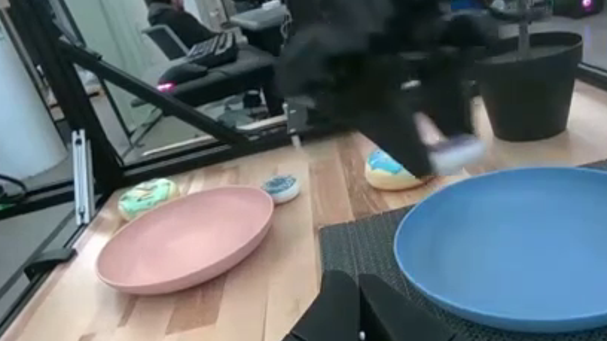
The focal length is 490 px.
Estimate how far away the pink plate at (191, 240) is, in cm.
48.5
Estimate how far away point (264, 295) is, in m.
0.41
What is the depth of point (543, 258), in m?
0.35
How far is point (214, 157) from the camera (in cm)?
75.6
